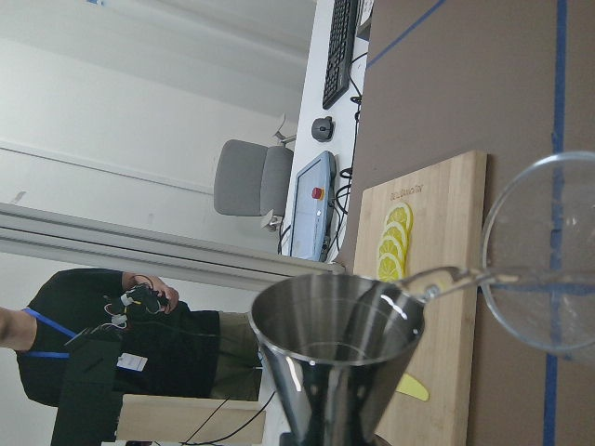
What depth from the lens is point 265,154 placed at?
244.6 cm

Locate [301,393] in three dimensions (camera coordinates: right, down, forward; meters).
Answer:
(0.001, 0.064, 0.165)

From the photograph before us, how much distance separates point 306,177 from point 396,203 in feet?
2.213

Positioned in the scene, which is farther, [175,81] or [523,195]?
[175,81]

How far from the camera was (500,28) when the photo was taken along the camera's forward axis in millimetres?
471

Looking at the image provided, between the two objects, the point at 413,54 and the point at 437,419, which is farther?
the point at 413,54

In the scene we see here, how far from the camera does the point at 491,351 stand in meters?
0.398

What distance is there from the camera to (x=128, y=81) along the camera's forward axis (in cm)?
259.7

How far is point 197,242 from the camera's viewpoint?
2.050 feet

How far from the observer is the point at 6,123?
2341 mm

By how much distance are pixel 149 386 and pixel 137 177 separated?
140.9 centimetres

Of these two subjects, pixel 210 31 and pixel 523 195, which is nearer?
pixel 523 195

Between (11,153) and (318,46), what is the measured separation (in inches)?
72.45

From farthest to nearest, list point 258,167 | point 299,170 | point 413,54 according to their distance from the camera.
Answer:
point 258,167 > point 299,170 > point 413,54

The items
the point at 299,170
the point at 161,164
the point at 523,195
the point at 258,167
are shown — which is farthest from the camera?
the point at 161,164

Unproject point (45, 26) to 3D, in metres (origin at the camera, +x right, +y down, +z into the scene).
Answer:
(-1.454, -1.146, 2.472)

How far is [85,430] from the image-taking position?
3.608ft

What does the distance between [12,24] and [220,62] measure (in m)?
1.176

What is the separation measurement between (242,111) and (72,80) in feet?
3.280

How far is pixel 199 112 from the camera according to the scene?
2.718 m

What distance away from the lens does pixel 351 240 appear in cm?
69.5

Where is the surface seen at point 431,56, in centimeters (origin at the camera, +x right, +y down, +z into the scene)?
(18.3, -23.2, 59.2)

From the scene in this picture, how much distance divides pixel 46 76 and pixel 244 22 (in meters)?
1.160
